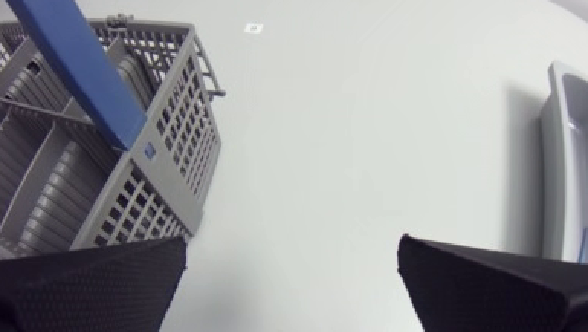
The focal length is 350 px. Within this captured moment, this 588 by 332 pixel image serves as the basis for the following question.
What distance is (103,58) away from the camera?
0.107 meters

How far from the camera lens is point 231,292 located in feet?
0.718

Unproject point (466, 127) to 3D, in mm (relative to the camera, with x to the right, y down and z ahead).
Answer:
(154, -33, 283)

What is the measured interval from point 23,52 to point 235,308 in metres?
0.261

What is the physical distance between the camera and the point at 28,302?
0.037 m

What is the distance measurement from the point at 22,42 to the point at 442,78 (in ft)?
1.276

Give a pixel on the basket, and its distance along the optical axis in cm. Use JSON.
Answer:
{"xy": [67, 150], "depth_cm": 16.1}

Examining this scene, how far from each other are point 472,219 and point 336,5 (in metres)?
0.276

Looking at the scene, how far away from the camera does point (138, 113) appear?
13.4 centimetres

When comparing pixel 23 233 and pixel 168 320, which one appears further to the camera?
pixel 168 320

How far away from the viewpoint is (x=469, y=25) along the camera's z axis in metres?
0.358

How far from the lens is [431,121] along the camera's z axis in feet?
0.937

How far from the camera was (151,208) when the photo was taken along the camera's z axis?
0.573 feet

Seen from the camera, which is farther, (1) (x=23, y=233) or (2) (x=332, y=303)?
(2) (x=332, y=303)

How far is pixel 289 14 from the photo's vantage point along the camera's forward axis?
1.183 ft

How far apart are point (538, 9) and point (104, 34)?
0.556 meters

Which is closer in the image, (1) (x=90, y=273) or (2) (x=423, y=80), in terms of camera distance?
(1) (x=90, y=273)

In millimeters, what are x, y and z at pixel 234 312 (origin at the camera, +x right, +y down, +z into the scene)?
(-39, 97, 212)
